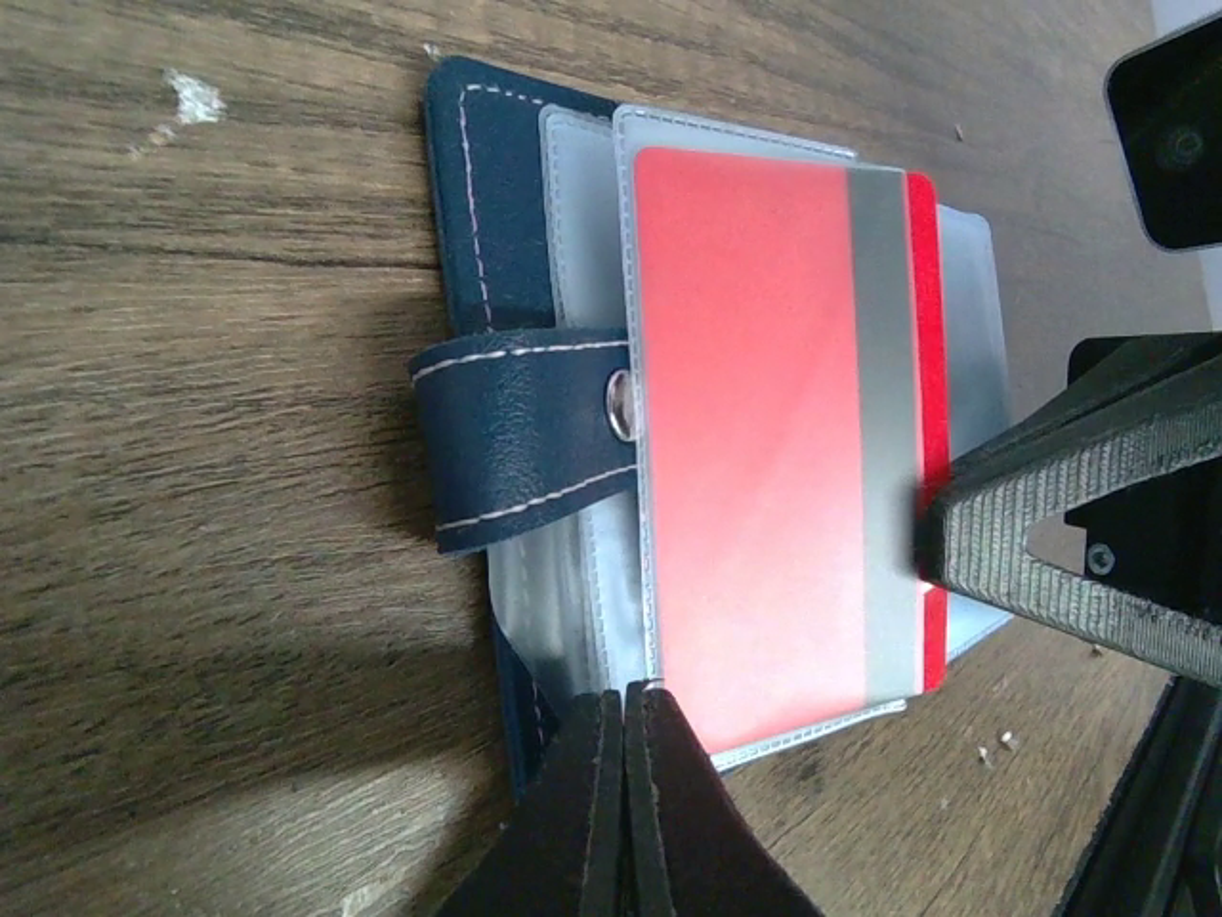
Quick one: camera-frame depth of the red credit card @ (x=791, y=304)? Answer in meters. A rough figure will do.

About 0.11 meters from the camera.

